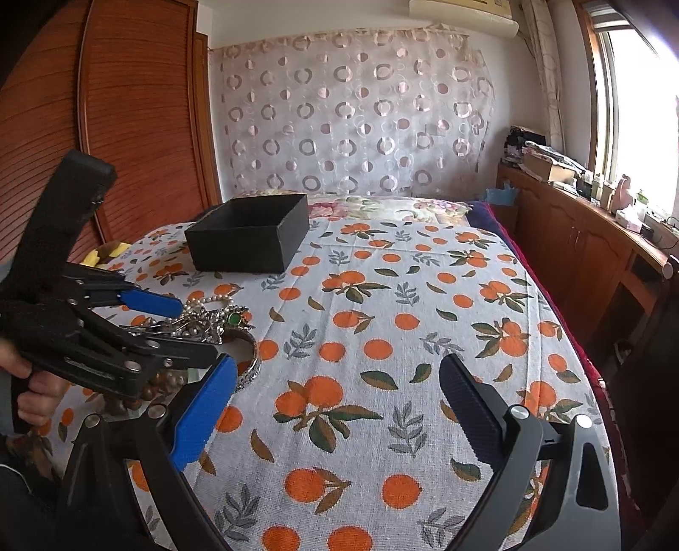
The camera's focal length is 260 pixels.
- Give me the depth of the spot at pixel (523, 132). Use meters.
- About 1.364 meters.
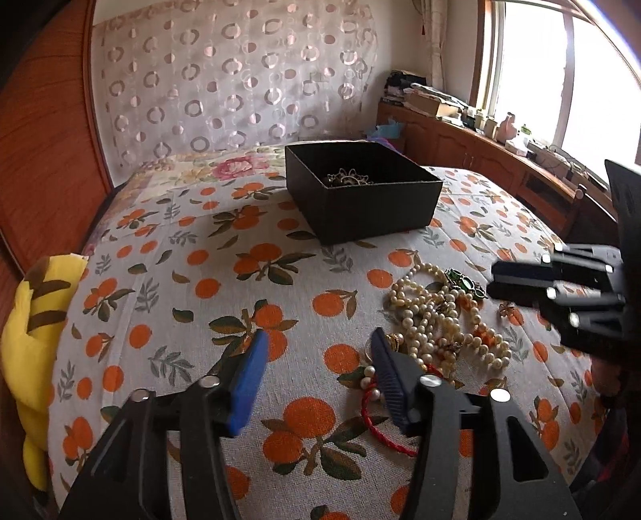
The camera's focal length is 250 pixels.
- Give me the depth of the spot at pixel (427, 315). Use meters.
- About 0.159 meters.
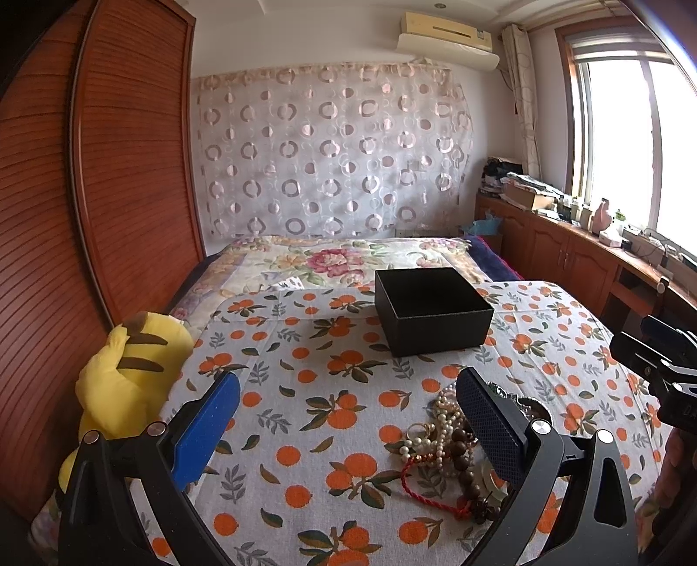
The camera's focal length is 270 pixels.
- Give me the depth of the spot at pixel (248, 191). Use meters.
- About 1.988 meters.
